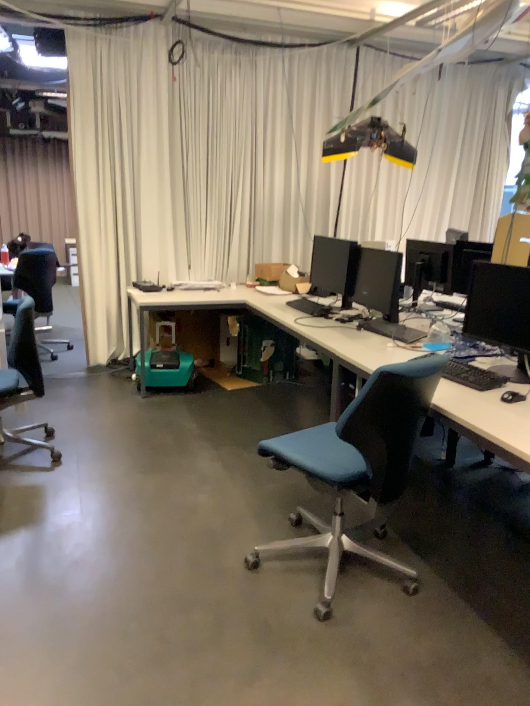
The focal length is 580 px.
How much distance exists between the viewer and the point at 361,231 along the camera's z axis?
197 inches

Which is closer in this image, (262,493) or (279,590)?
(279,590)

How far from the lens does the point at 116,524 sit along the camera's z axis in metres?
2.66

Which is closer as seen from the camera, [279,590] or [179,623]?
[179,623]

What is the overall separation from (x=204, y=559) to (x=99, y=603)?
1.50 feet

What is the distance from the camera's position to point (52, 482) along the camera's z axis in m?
3.02

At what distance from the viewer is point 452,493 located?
3.04 meters

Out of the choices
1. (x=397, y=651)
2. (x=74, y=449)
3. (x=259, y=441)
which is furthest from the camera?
(x=74, y=449)

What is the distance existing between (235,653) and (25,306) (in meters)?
2.11

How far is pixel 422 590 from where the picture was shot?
2.28 m

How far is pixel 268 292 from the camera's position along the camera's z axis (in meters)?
4.72

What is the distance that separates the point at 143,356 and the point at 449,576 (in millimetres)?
2915

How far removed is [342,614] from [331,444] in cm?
66

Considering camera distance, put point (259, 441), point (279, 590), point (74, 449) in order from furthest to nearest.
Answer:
point (74, 449)
point (259, 441)
point (279, 590)

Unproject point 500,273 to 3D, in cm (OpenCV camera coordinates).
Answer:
(105, -35, 263)

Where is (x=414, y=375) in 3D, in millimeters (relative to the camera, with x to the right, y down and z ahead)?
(492, 80, 1943)

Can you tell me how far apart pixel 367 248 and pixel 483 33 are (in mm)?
1472

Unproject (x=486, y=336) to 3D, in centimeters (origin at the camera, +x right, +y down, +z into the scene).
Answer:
(101, -7, 269)

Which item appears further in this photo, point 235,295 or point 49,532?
point 235,295

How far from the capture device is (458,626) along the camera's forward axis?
209cm

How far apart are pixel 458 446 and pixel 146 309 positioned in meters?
2.61

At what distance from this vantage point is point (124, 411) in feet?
13.4

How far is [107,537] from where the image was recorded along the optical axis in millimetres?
2555
